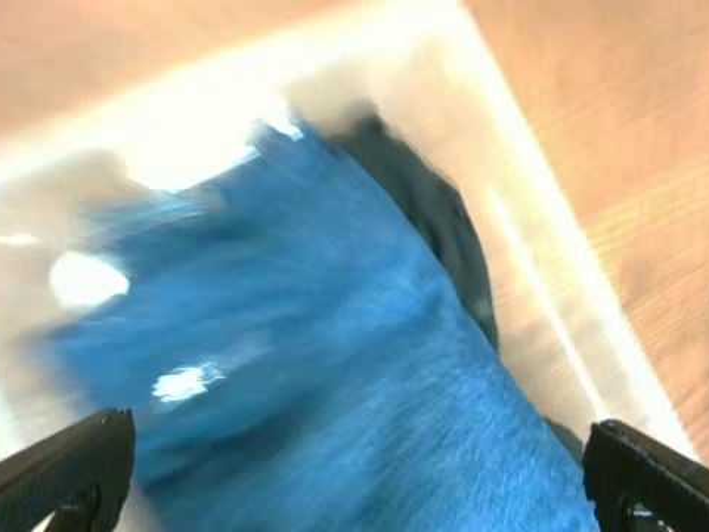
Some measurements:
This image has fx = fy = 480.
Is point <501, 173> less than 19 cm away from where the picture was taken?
No

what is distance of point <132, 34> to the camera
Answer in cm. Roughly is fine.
Roughly 33 cm

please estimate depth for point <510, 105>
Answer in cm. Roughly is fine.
Roughly 37 cm

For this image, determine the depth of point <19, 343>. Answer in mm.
Roughly 302 mm

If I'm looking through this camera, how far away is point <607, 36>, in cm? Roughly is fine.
Roughly 40 cm

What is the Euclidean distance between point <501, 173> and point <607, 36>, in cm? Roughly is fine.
Roughly 16 cm

